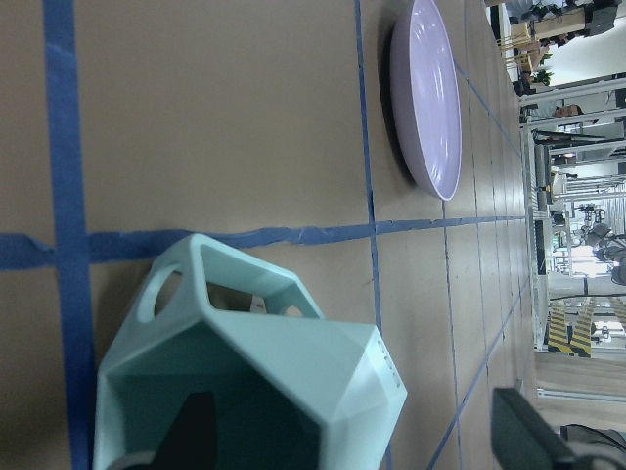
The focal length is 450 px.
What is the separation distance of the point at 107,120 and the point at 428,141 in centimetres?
40.0

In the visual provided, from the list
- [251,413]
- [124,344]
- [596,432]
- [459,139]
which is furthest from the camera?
[596,432]

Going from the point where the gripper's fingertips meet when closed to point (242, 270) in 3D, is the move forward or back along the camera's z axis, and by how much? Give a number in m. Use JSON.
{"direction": "forward", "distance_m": 0.022}

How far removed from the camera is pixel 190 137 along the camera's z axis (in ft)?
0.597

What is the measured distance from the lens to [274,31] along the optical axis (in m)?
0.242

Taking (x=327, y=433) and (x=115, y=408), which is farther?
(x=115, y=408)

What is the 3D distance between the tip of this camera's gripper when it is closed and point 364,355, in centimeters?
1.6

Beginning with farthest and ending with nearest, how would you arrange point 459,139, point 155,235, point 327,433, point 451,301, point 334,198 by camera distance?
point 451,301, point 459,139, point 334,198, point 155,235, point 327,433

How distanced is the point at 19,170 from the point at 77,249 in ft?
0.089

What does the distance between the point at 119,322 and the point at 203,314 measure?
43 millimetres

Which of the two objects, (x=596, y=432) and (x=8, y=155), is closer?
(x=8, y=155)

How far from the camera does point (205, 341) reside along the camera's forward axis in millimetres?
149

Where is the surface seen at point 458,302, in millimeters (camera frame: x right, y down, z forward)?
(191, 88, 610)

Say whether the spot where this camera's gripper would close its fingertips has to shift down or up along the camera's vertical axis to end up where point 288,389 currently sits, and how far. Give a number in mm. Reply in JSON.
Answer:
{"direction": "up", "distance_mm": 20}

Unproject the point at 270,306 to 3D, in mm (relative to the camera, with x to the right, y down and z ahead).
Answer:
(-21, 32, 209)

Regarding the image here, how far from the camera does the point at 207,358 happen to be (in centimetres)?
16.5

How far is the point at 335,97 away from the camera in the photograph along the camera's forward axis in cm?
30.5

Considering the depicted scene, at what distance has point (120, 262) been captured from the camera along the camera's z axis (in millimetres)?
150

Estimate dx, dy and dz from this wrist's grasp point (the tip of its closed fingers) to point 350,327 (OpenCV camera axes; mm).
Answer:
(2, -21, 22)

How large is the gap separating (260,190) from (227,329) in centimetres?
11.4

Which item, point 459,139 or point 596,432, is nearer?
point 459,139

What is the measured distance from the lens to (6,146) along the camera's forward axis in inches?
4.75

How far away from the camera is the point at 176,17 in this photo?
17.9cm

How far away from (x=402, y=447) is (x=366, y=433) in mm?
281

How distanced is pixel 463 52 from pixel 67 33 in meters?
0.736

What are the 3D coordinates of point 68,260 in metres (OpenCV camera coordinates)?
(-0.073, 0.007, 0.134)

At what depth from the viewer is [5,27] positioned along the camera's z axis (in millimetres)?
122
